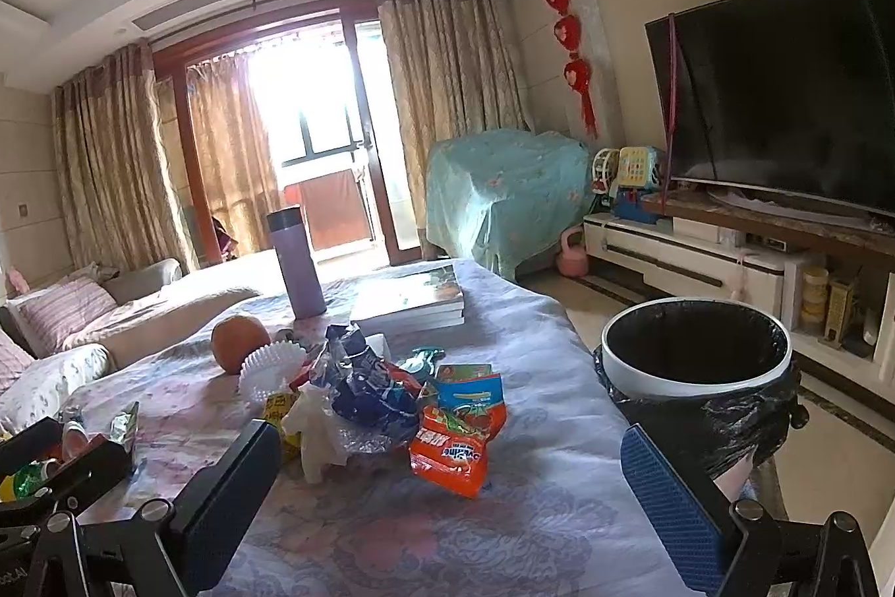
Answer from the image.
**Moving the center of a region of interest from the purple flask over to the orange snack packet @ (446, 450), is the horizontal move to the right or left?**
Right.

**To set a block down between the purple flask and the orange snack packet @ (446, 450) in the image, which side of the orange snack packet @ (446, 450) should it go on, right or left?**
Left.

**Should the photographer's focus distance for the purple flask be set farther or nearer compared with that for the orange snack packet @ (446, 450)?**
Farther.

**Suppose a cable pulls the orange snack packet @ (446, 450) and the purple flask toward the lens at the same speed. Does the orange snack packet @ (446, 450) arrive first?**
Yes.

